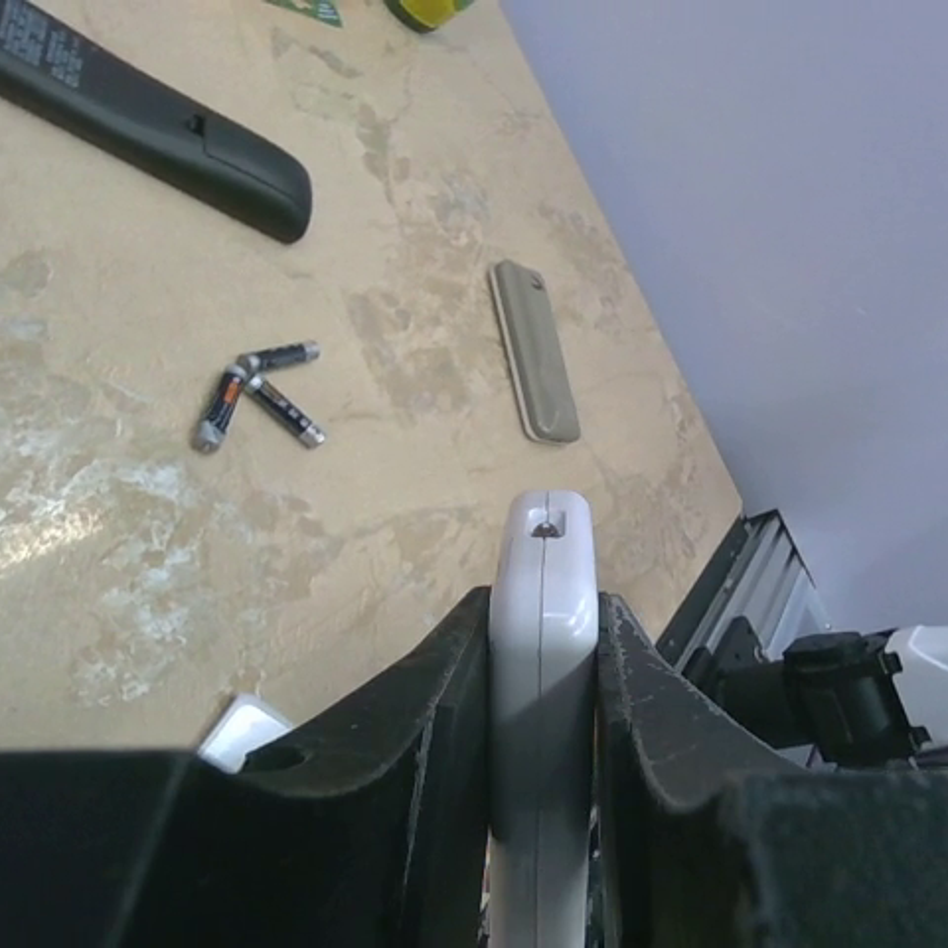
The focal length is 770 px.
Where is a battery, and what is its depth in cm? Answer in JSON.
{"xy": [271, 399], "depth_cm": 34.8}
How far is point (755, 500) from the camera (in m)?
0.82
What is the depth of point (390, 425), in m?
0.41
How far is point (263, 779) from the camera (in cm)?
6.4
